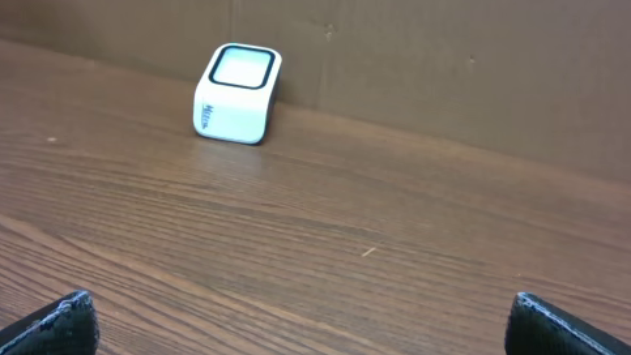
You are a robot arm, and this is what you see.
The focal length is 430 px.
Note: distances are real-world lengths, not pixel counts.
The distance separating the spot at pixel <625, 51> and the spot at pixel <582, 279> is roughly 29cm.
The spot at pixel <517, 248> appears at a camera distance of 41cm.
The spot at pixel <35, 141> sits 46cm from the camera.
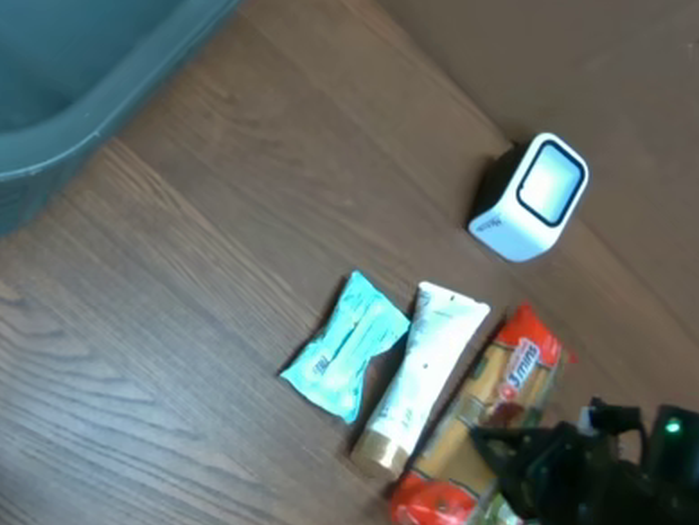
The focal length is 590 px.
The distance separating the spot at pixel <297, 418> and the spot at pixel <178, 306> is roughly 15cm.
The spot at pixel <178, 326> appears at a camera distance of 49cm.
The spot at pixel <297, 418> sits 53cm from the camera.
